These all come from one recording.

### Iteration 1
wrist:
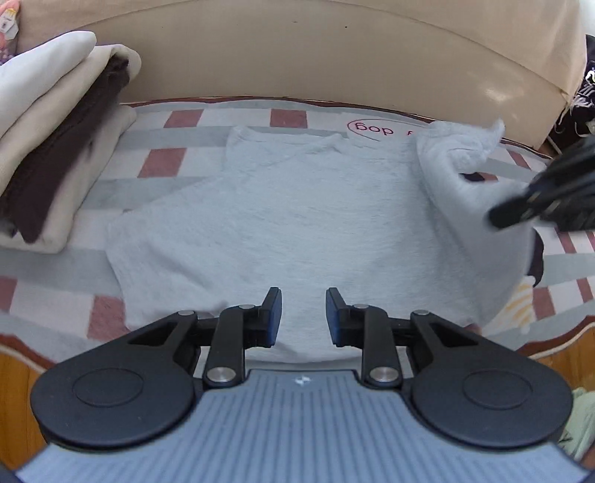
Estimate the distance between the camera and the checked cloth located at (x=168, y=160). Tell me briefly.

Roughly 15.5 inches from the viewpoint.

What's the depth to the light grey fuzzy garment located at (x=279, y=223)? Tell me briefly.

Estimated at 13.6 inches.


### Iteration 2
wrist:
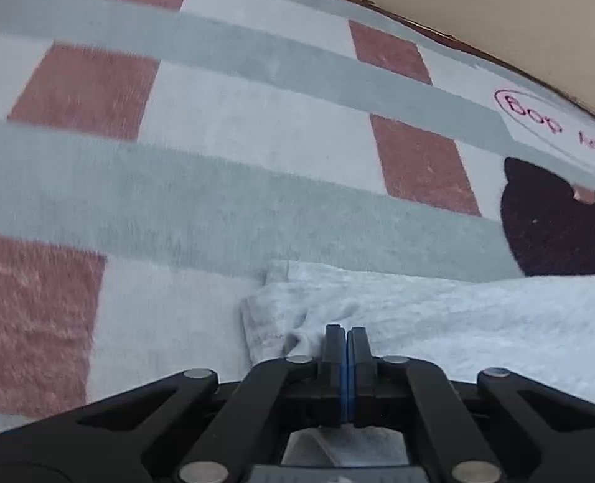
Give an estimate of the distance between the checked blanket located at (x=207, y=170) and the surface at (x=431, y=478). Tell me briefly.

Roughly 6.7 inches in a straight line.

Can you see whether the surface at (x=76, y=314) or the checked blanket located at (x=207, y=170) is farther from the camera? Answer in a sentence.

That would be the checked blanket located at (x=207, y=170).

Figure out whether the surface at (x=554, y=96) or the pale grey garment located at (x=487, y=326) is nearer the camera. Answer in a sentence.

I'd say the pale grey garment located at (x=487, y=326).

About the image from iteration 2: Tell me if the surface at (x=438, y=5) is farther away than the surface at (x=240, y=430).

Yes

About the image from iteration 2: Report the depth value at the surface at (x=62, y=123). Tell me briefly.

Around 7.5 inches.

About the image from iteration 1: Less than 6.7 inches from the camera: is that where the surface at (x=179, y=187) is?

No

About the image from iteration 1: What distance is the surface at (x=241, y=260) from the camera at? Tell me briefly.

Close to 12.3 inches.

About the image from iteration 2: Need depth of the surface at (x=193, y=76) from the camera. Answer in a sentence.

The surface at (x=193, y=76) sits about 9.5 inches away.

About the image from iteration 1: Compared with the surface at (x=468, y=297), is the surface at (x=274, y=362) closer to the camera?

Yes

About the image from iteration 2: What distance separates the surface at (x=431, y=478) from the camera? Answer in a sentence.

It's about 2.4 inches away.

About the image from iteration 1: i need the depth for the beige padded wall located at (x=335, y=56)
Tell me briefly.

17.5 inches, roughly.

